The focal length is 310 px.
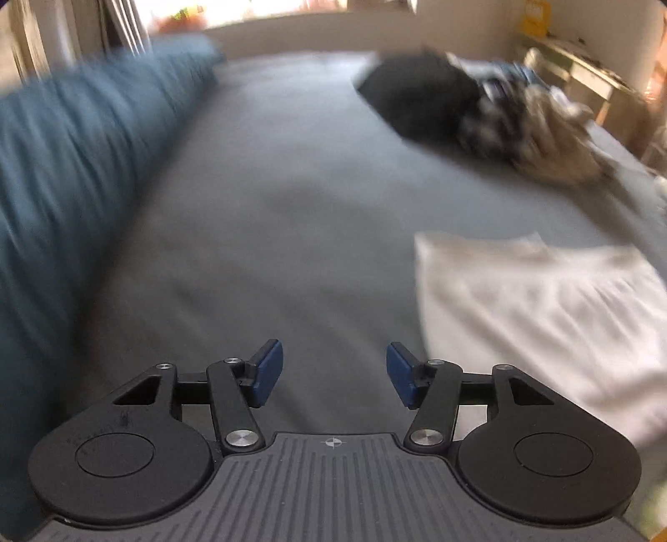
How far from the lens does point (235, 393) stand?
0.266ft

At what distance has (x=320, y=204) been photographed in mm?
410

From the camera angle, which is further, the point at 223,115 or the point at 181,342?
the point at 223,115

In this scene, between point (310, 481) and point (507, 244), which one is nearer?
point (310, 481)

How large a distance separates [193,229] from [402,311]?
0.923 feet

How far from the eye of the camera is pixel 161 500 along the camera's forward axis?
3.9 cm

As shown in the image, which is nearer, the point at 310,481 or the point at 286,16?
the point at 310,481

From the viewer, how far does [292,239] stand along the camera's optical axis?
373 mm

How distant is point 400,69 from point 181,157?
46.5 cm

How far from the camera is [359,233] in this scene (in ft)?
1.247

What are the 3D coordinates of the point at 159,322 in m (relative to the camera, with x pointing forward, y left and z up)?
(0.304, 0.195, -0.052)

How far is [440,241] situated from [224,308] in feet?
0.864

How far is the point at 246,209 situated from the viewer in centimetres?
40.1

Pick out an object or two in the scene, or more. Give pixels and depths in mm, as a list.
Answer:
- folded white garment (542,309): 317 mm
- grey bed sheet (292,208): 403 mm
- dark garment (416,96): 490 mm
- teal duvet (74,176): 262 mm

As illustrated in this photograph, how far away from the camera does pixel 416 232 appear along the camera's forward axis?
1.257 feet

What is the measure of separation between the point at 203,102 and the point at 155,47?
20.6 cm

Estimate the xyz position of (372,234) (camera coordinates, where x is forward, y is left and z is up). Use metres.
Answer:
(0.380, -0.045, 0.050)

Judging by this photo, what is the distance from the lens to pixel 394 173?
1.485ft
